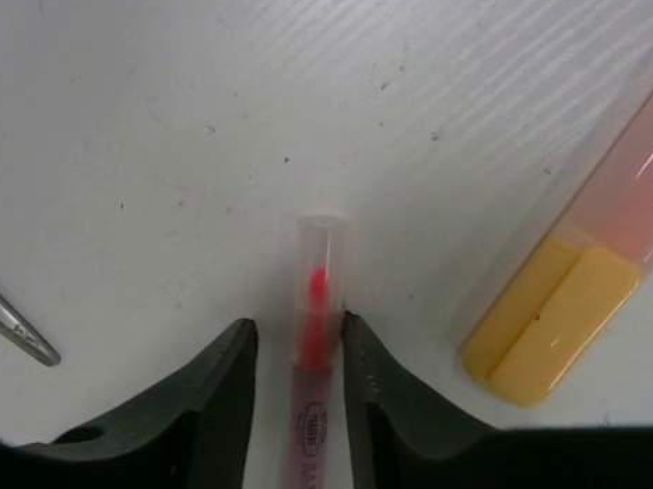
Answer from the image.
In reality, the yellow block at x=569, y=291 is 0.9 inches wide.
End to end, the yellow block at x=569, y=291 spans about 1.6 inches.
